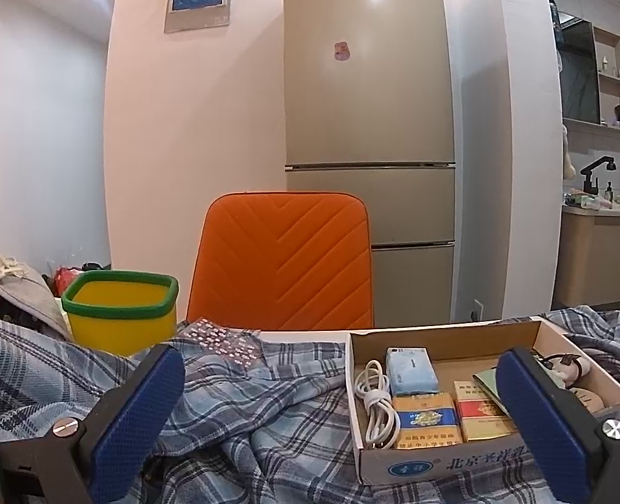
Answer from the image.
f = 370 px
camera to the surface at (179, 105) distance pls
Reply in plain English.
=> The surface at (179, 105) appears at a camera distance of 149.8 centimeters.
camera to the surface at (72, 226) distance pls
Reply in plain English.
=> The surface at (72, 226) appears at a camera distance of 282.0 centimeters.
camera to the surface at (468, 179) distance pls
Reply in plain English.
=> The surface at (468, 179) appears at a camera distance of 151.9 centimeters.
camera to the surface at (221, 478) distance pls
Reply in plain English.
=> The surface at (221, 478) appears at a camera distance of 22.5 centimeters.
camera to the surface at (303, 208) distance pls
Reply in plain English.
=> The surface at (303, 208) appears at a camera distance of 70.5 centimeters.
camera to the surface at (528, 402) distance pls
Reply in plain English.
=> The surface at (528, 402) appears at a camera distance of 8.1 centimeters.
